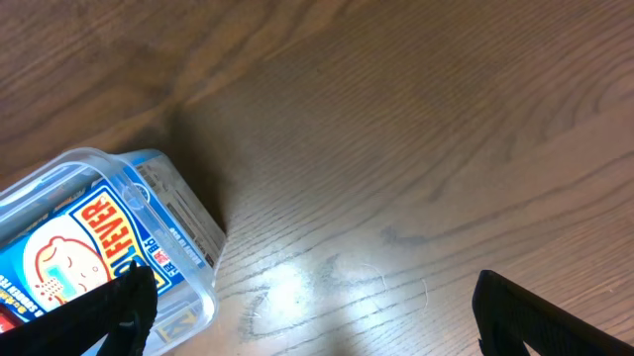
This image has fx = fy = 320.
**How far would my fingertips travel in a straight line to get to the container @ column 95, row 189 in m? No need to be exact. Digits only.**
0.21

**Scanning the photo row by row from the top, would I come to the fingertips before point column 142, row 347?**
yes

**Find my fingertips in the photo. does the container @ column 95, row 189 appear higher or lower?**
higher

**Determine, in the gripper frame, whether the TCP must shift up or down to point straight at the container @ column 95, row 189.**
down

